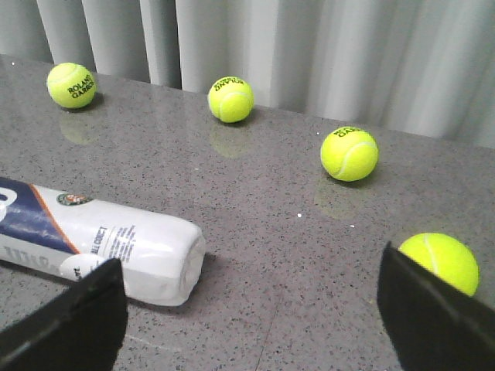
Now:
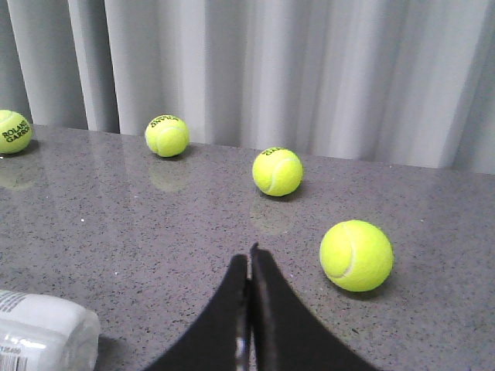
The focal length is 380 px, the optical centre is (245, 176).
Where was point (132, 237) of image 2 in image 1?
[193, 217]
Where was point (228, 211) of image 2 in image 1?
[291, 194]
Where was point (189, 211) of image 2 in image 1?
[251, 191]
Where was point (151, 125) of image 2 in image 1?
[214, 88]
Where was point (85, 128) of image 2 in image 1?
[147, 81]
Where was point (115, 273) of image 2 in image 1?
hidden
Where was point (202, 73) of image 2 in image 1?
[273, 30]
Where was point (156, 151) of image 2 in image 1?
[218, 116]
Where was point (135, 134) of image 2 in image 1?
[197, 92]
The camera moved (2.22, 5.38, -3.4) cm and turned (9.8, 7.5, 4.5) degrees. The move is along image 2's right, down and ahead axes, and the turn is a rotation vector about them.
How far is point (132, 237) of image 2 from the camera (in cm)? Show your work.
Same point in image 1: (193, 217)
Lens distortion: small
Corrected for the turn = (193, 217) rotated by (-9.8, -7.5, -4.5) degrees = (145, 293)
Shift in y = 293 - 237 = 56 px
Pixels from centre = 293 - 176 = 117 px
Depth = (focal length · move down - pixels from centre · move ahead) / shift = (380 · 5.38 - 117 · (-3.4)) / 56 = (2044.4 - (-397.8)) / 56 = 2442.2 / 56 = 43.6 cm
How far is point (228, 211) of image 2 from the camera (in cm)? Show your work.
Same point in image 1: (291, 194)
Lens distortion: small
Corrected for the turn = (291, 194) rotated by (-9.8, -7.5, -4.5) degrees = (245, 258)
Shift in y = 258 - 211 = 47 px
Pixels from centre = 258 - 176 = 82 px
Depth = (focal length · move down - pixels from centre · move ahead) / shift = (380 · 5.38 - 82 · (-3.4)) / 47 = (2044.4 - (-278.8)) / 47 = 2323.2 / 47 = 49.4 cm
